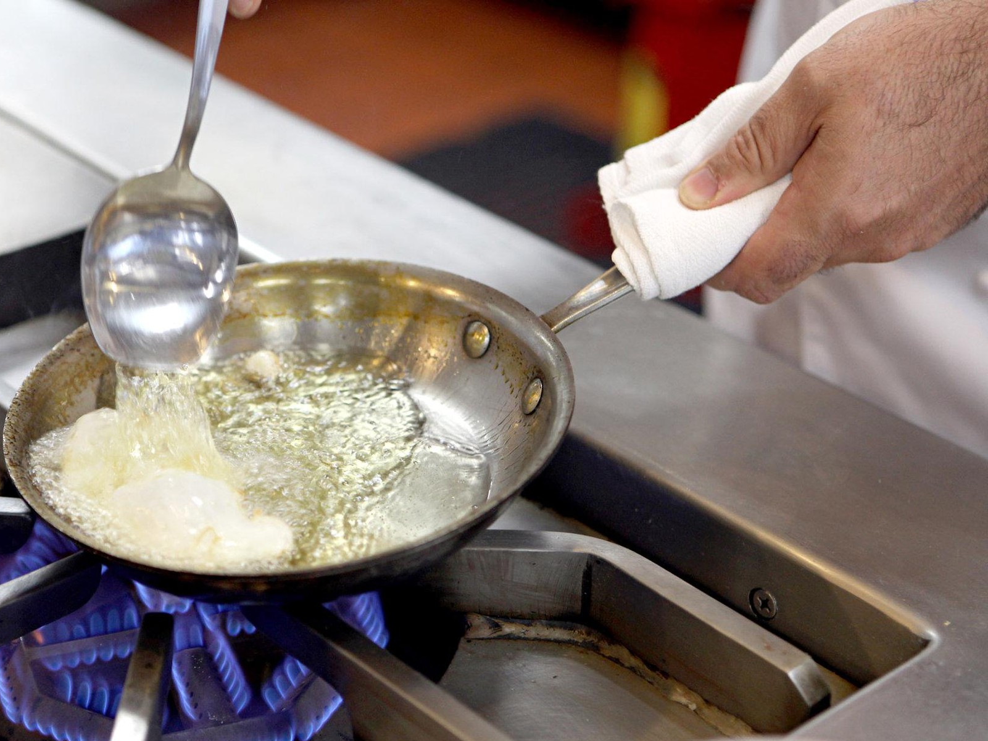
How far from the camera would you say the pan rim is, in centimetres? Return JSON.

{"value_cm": 58.9}

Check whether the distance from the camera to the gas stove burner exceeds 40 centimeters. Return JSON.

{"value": true}

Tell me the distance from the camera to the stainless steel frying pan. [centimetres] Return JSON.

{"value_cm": 76.5}

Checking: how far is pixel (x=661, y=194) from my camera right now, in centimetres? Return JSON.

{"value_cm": 72.5}

